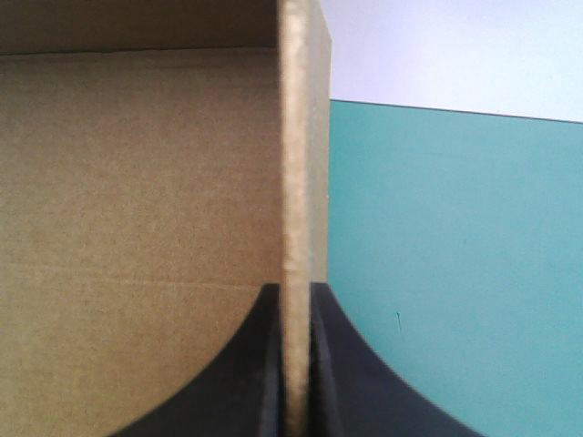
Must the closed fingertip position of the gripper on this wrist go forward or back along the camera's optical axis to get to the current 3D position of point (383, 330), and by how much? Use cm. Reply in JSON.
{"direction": "forward", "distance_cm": 25.0}

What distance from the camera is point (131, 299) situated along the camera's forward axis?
0.547ft

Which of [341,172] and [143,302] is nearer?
[143,302]

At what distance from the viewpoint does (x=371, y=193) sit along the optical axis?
16.74 inches

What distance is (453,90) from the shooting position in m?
0.454

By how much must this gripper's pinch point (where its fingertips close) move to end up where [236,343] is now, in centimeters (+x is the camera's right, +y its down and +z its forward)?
(-1.2, -0.4, -3.5)

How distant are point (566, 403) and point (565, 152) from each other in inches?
8.32

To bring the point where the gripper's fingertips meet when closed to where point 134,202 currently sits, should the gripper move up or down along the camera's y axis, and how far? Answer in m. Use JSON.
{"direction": "up", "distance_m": 0.030}

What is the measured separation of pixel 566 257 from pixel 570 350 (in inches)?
2.89

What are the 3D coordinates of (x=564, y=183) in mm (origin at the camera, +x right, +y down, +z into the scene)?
(238, -12, 395)

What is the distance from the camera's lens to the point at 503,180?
40.6 centimetres

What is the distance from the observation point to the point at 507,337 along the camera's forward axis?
0.352 m

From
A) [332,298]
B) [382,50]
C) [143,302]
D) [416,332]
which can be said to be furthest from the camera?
[382,50]

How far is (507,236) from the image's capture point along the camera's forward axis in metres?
0.384

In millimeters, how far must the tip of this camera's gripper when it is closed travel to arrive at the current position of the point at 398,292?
279

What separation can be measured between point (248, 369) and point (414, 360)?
1.034 ft

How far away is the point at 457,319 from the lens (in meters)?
0.364

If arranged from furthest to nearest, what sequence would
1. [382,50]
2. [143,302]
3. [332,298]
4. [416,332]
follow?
[382,50], [416,332], [143,302], [332,298]

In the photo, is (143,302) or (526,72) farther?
(526,72)

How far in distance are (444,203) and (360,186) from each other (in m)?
0.077

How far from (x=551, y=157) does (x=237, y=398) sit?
0.421m

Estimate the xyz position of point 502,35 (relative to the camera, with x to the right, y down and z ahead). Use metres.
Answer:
(0.218, -0.167, 0.467)

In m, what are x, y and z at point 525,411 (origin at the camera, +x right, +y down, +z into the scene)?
(0.170, 0.156, 0.329)

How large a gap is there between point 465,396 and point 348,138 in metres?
0.249

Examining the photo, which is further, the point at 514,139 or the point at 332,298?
the point at 514,139

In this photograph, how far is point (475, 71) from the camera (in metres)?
0.457

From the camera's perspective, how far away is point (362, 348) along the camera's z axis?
0.286 ft
